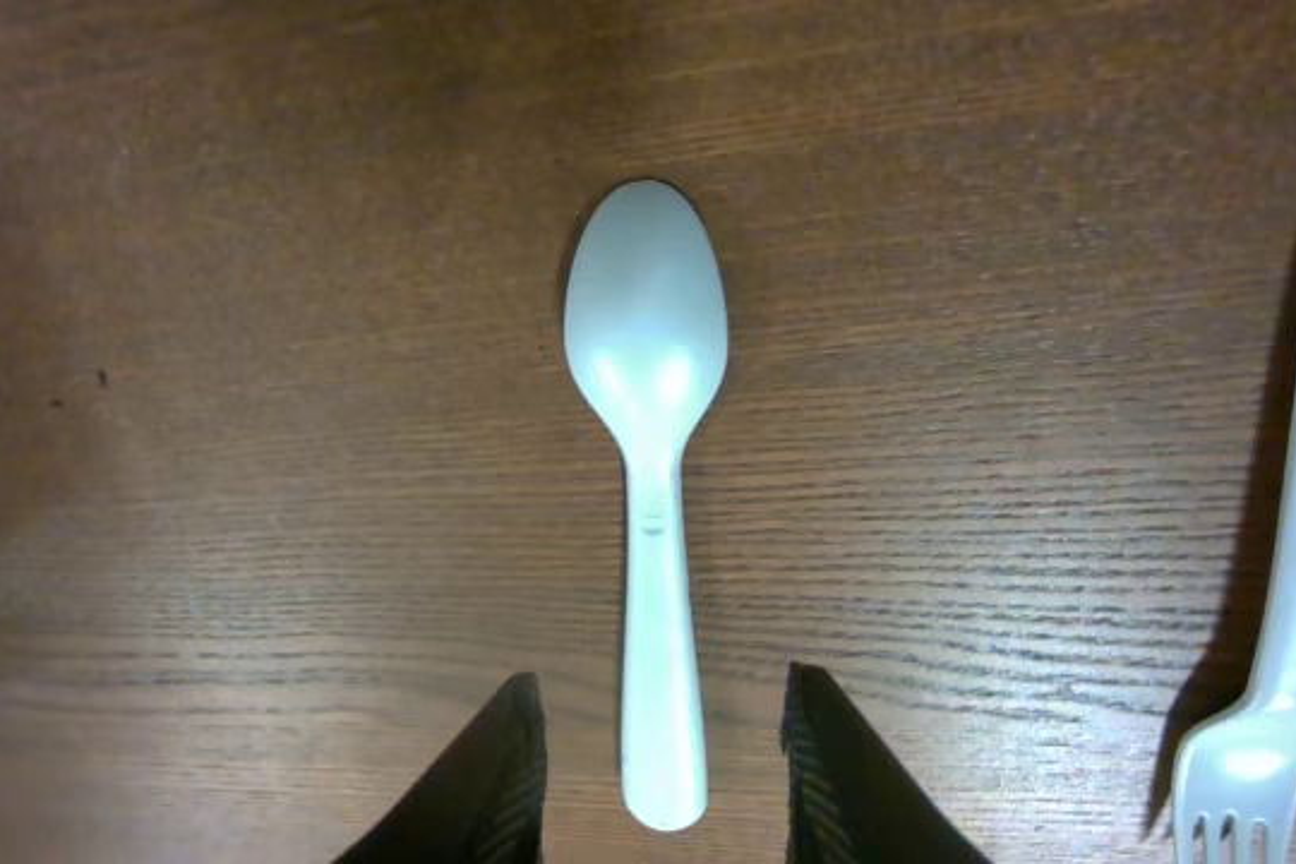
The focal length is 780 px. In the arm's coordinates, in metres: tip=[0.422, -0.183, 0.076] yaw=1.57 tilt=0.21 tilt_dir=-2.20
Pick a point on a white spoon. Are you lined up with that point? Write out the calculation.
White spoon: at (646, 339)
Spot straight below the gripper: (708, 472)
Error right in the image: about -0.012 m
Error up in the image: about 0.033 m
Image right, in the arm's axes = (cos(yaw), sin(yaw)) = (cos(1.57), sin(1.57)) = (0.001, 1.000)
Image up, in the arm's axes = (-sin(yaw), cos(yaw)) = (-1.000, 0.001)
Move = error right * image right + error up * image up = -0.012 * (0.001, 1.000) + 0.033 * (-1.000, 0.001) = (-0.033, -0.012) m
Target = tip + move = (0.422, -0.183) + (-0.033, -0.012) = (0.389, -0.195) m
Distance to move = sqrt((-0.033)^2 + (-0.012)^2) = 0.035 m
Lined up (within 0.02 m)? 0.035 >= 0.02, so no
